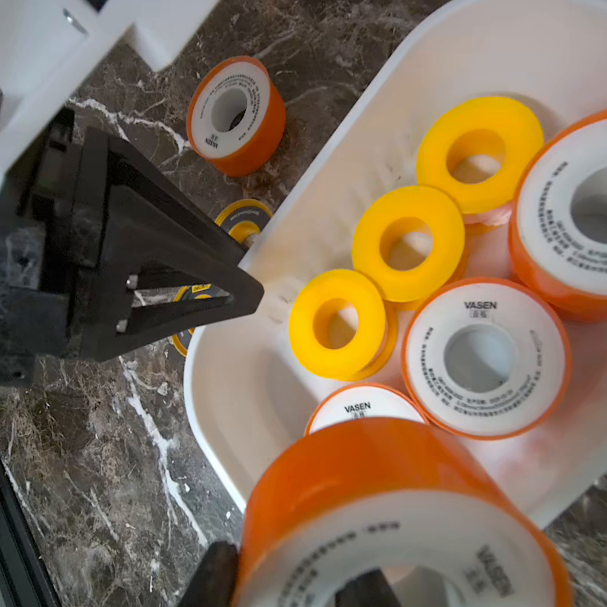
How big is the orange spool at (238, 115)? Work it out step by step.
True span: about 6.7 cm
Opposite edges: (200, 154), (272, 83)
Apparent span = sqrt((272 - 200)^2 + (154 - 83)^2) = 101 px
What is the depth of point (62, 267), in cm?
12.7
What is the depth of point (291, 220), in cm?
19.5
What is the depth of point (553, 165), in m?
0.157
